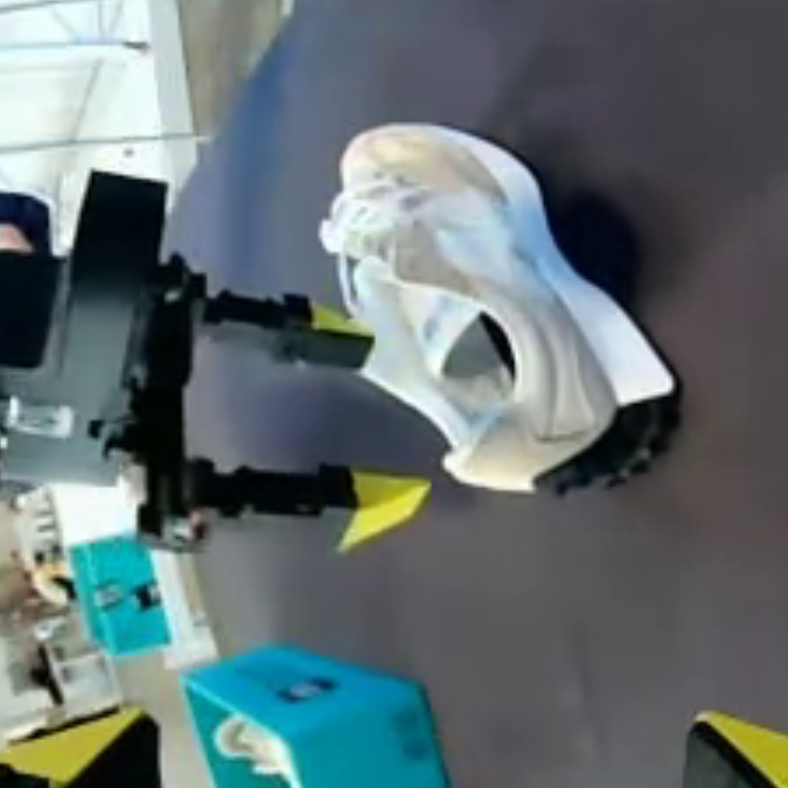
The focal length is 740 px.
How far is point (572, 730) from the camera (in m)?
0.489
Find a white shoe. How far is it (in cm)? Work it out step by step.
Location: (436, 229)
Opposite edges: (363, 370), (552, 237)
Apparent span = sqrt((552 - 363)^2 + (370 - 237)^2) = 231 px
True span: about 13.3 cm
Depth = focal length * true span / apparent span = 740 * 13.3 / 231 = 42.6 cm
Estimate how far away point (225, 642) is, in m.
1.148
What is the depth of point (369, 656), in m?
0.722
